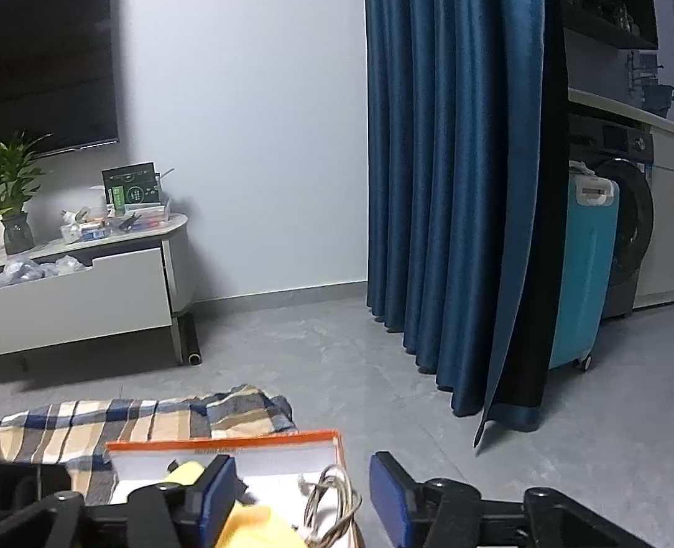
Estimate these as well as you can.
How far would I have to move to get from the surface at (483, 297) to the surface at (466, 285) in a straight line? -> 0.05 m
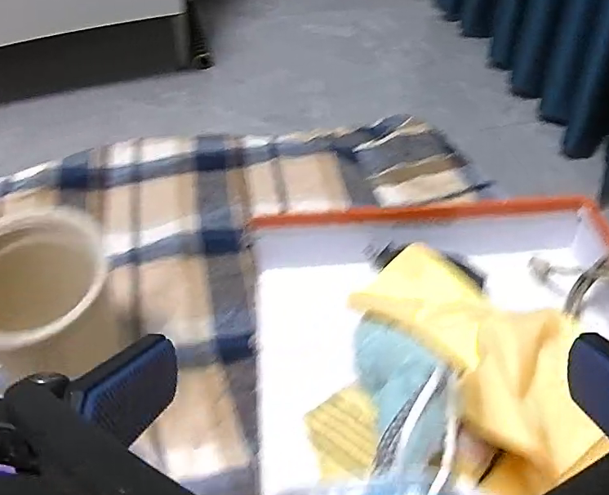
How far would I have to move to get from the surface at (332, 474) to the surface at (221, 239) in a straight line? -> 0.19 m
